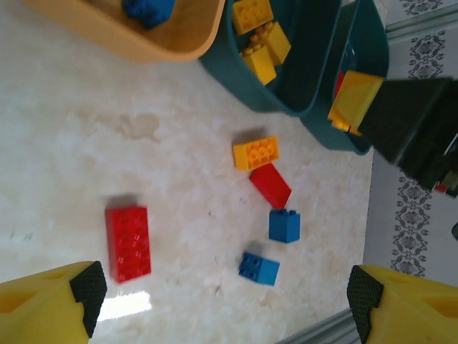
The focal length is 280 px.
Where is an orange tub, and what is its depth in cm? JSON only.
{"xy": [183, 39], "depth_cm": 25.5}
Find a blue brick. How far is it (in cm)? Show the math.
Location: (152, 12)
Endpoints: (127, 14), (170, 14)
Size in pixels = 170 - 127 = 43 px
True size: about 3.8 cm
Depth = focal length * true size / size in pixels = 280 * 3.8 / 43 = 24.7 cm
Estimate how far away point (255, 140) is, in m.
0.377
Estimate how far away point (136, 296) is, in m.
0.270
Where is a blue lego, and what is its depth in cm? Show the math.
Location: (258, 269)
Endpoints: (240, 263), (276, 275)
Size in pixels = sqrt((276 - 240)^2 + (275 - 263)^2) = 38 px
True size: about 4.9 cm
Depth = focal length * true size / size in pixels = 280 * 4.9 / 38 = 36.1 cm
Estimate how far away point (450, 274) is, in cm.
60.2
